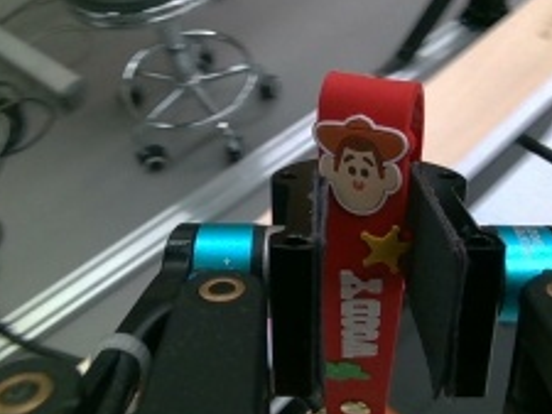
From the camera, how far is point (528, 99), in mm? Estimated at 483 millimetres.
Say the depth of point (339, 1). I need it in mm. Around 1587 millimetres.
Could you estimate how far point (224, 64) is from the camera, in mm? About 1378 millimetres from the camera.
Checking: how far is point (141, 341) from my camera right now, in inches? That's 2.9 inches.
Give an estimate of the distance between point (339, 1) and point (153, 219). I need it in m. The distance is about 0.889 metres.
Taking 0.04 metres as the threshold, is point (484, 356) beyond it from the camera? yes
